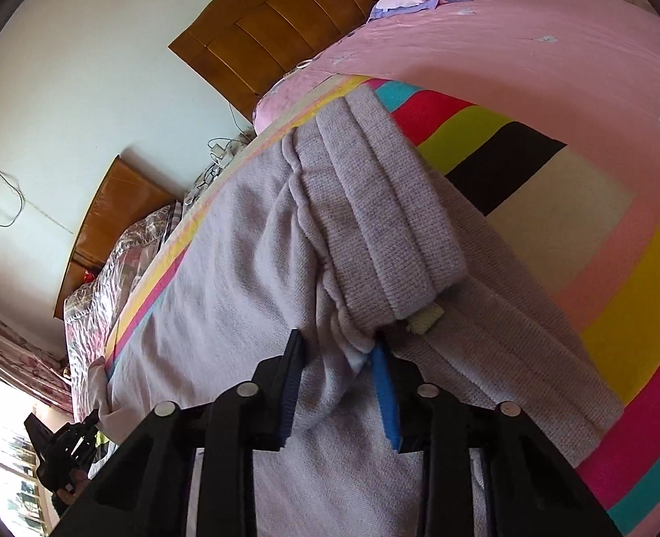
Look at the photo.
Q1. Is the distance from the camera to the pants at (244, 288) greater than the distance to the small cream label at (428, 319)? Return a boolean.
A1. True

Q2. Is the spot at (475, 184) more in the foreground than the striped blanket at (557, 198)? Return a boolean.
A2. False

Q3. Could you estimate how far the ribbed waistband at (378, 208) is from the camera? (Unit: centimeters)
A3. Roughly 10.9 cm

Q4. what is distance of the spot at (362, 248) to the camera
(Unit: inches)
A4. Roughly 4.3 in

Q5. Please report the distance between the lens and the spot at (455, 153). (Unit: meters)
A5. Roughly 0.160 m

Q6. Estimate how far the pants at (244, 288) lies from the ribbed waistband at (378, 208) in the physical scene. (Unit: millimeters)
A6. Roughly 88 mm

